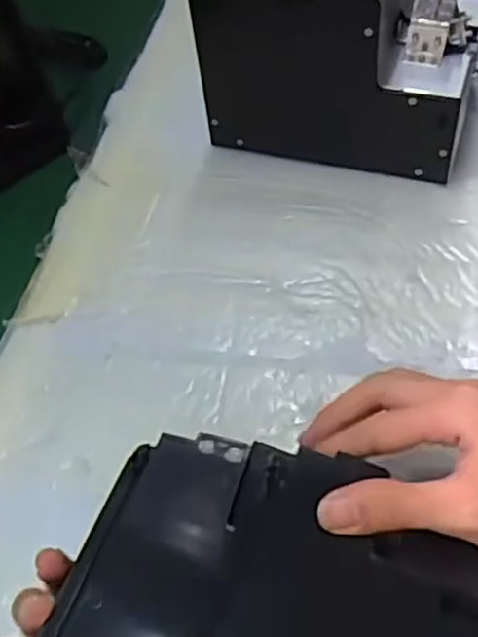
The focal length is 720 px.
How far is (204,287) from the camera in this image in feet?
1.541

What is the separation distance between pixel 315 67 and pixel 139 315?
197mm

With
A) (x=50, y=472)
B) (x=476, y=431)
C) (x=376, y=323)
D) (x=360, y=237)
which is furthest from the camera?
(x=360, y=237)

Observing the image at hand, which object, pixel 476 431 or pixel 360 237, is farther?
pixel 360 237

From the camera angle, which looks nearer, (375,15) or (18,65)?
(375,15)

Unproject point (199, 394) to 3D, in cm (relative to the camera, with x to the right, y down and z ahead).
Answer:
(-2.3, 4.4, 42.2)

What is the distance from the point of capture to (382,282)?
455 millimetres

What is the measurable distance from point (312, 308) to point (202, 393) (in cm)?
8.9

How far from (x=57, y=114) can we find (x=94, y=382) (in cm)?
26.7

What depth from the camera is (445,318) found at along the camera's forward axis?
1.431 feet

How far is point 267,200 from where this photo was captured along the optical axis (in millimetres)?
513

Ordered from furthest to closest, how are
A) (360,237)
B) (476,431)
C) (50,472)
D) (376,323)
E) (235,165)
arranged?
(235,165)
(360,237)
(376,323)
(50,472)
(476,431)

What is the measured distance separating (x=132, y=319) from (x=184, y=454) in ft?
0.482

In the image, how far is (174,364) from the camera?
1.438 feet

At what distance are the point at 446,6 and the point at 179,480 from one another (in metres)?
0.353

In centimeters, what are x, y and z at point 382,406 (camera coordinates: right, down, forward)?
(6.6, 4.1, 33.6)

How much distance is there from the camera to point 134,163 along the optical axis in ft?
1.801

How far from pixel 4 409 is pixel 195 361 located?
0.373ft

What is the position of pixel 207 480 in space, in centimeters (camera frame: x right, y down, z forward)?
(-1.4, 7.1, 32.3)

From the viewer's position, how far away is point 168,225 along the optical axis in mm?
505

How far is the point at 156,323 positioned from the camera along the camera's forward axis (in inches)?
17.93

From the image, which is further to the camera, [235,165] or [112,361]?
[235,165]

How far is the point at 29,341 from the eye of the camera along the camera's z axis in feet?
1.488
